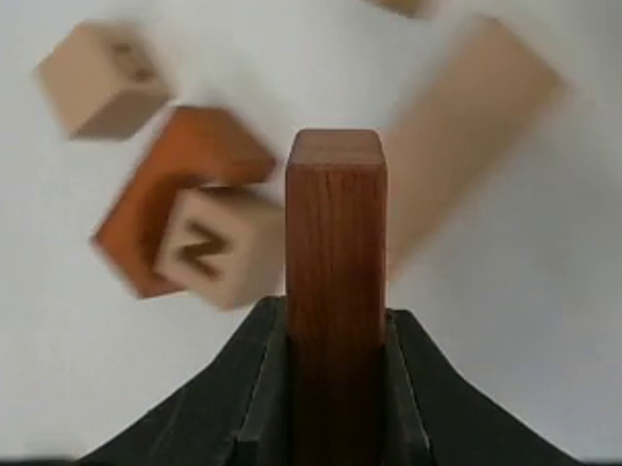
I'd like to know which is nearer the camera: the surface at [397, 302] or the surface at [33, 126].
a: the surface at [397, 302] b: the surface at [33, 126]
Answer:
a
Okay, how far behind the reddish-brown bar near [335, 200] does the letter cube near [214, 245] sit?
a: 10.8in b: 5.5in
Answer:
b
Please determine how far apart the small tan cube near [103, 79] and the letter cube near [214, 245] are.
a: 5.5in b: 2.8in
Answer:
b
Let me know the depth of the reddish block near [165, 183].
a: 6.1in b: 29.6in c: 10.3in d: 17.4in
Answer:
c
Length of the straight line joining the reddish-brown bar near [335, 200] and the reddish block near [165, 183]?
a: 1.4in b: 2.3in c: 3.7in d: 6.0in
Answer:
d
